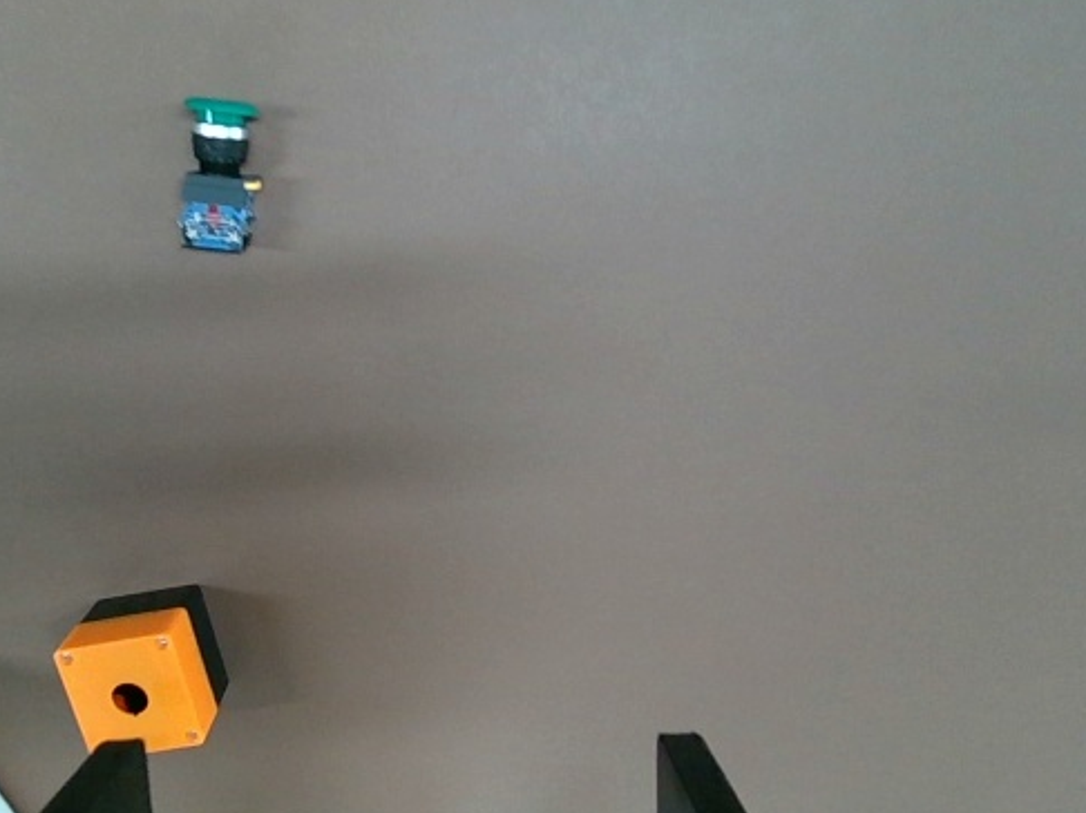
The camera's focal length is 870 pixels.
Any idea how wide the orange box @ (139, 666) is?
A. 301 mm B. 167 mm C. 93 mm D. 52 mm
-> C
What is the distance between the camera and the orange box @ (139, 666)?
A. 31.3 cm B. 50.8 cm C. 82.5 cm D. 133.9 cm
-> B
